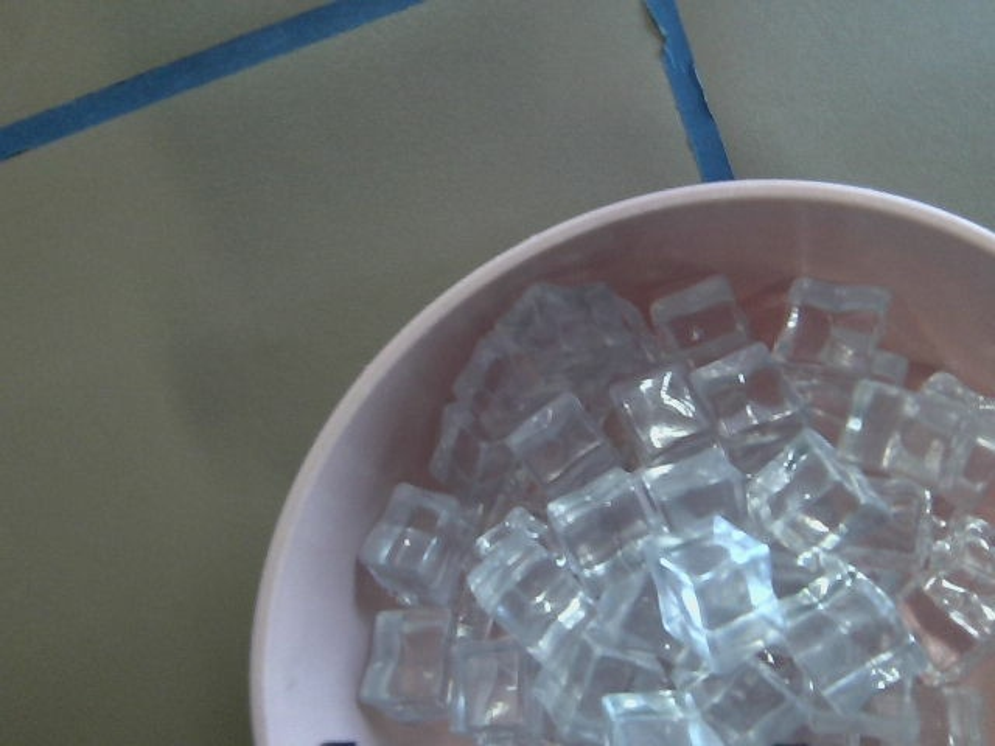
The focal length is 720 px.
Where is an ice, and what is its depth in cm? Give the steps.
Position in the image: (406, 679)
Endpoints: (368, 663), (446, 666)
Size in pixels = √((446 − 368)² + (666 − 663)²) = 78 px
Physical size ≈ 2.1 cm
Depth = focal length × physical size ÷ size in pixels = 720 × 2.1 ÷ 78 = 19.4 cm
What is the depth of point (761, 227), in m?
0.154
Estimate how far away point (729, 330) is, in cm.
18.7
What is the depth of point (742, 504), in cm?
17.5
